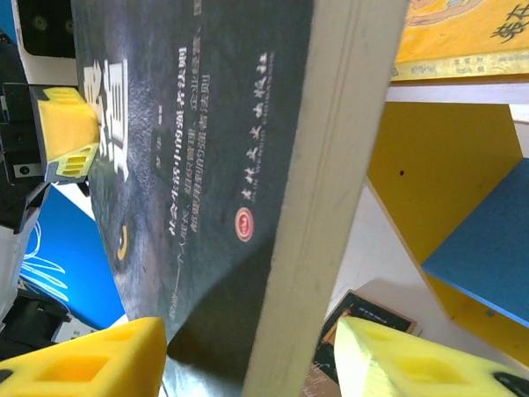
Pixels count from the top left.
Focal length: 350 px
If the book @ (215, 155) were picked up and set down at the blue board @ (482, 259), it would have traveled across the image to the right.
Sliding the blue board @ (482, 259) over to the book @ (215, 155) would move it in the image in this vertical direction: up.
the depth move for the book @ (215, 155) to reach the blue board @ (482, 259), relative to the camera, is farther
